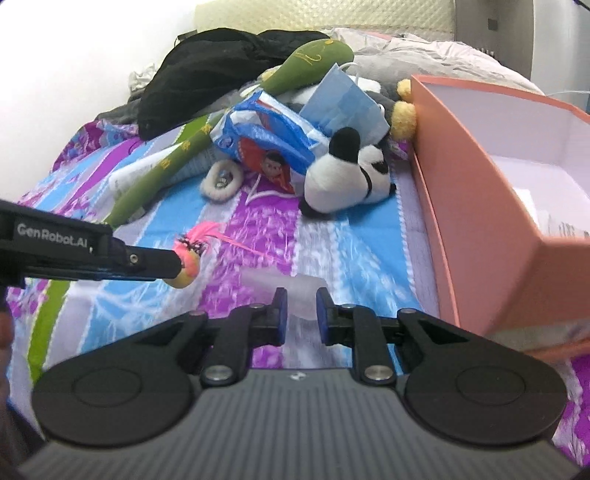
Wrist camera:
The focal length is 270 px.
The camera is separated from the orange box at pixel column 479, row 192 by one hundred twenty-three millimetres.
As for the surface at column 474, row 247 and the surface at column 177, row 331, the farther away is the surface at column 474, row 247.
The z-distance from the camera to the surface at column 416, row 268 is two hundred seventeen millimetres.
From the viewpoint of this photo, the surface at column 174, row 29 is one thousand five hundred forty-eight millimetres away.
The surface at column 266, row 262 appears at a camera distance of two hundred forty-four millimetres.
